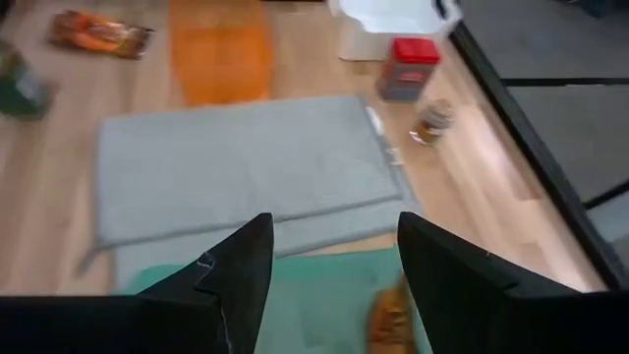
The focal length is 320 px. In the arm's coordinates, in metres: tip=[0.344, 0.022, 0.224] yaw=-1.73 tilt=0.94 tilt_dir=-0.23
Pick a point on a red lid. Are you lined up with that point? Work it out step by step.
Red lid: at (414, 49)
Spot straight below the gripper: (300, 327)
Gap right in the image: about 0.140 m
Gap up in the image: about 0.335 m
Image right, in the arm's axes = (cos(yaw), sin(yaw)) = (cos(-1.73), sin(-1.73)) = (-0.159, -0.987)
Image up, in the arm's axes = (-sin(yaw), cos(yaw)) = (0.987, -0.159)
Move = gap right * image right + gap up * image up = 0.140 * (-0.159, -0.987) + 0.335 * (0.987, -0.159) = (0.308, -0.191) m
New position = tip + move = (0.344, 0.022) + (0.308, -0.191) = (0.652, -0.169) m
Length of the move = sqrt(0.308^2 + (-0.191)^2) = 0.362 m
Lined up (within 0.02 m)? 0.362 >= 0.02, so no
